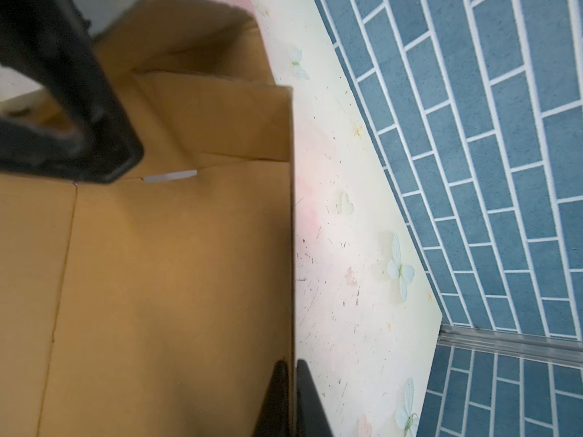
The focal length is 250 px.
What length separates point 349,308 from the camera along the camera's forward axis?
355 millimetres

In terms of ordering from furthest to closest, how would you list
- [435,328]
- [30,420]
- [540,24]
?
1. [435,328]
2. [540,24]
3. [30,420]

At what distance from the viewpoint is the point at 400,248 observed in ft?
1.622

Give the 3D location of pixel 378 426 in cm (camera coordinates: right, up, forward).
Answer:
(12.7, -28.8, 36.0)

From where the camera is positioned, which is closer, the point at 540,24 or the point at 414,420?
the point at 540,24

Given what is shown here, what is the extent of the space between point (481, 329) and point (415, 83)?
1.717 feet

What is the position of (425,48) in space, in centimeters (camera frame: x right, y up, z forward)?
(19.1, 22.7, 37.4)

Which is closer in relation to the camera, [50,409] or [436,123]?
[50,409]

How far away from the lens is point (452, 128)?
0.405 metres

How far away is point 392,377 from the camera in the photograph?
0.406 m

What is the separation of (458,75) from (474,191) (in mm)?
176

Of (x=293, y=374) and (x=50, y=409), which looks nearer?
(x=293, y=374)

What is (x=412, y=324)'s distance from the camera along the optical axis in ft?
1.584

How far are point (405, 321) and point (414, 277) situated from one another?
0.297 ft

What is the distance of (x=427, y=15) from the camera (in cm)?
35.6

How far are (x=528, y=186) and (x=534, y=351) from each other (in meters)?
0.330

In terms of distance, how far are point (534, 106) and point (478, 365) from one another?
49.1 centimetres

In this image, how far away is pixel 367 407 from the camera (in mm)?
349

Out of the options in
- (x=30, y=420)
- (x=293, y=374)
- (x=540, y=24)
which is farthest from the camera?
(x=540, y=24)

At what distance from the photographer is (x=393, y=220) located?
1.605 feet

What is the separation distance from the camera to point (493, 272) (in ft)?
1.605

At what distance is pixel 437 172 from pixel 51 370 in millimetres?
534

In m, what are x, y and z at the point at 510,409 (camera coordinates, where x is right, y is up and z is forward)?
(0.405, -0.331, 0.455)
